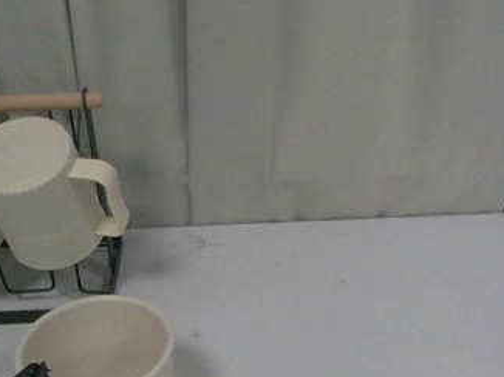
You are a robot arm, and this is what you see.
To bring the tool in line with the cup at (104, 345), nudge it left.
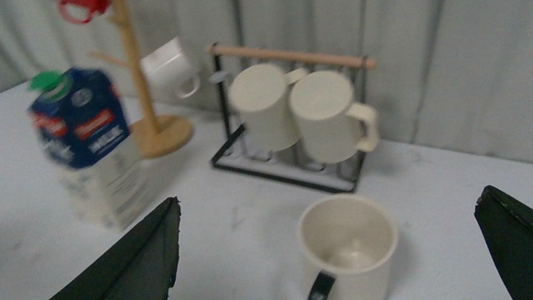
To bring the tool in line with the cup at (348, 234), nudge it right.
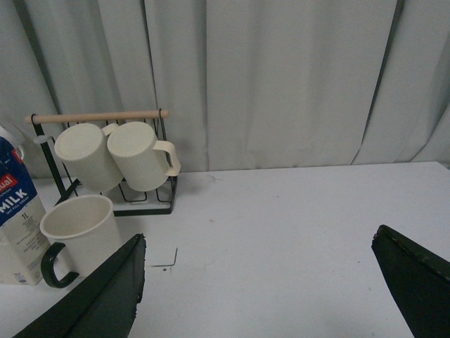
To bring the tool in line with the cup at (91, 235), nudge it left.
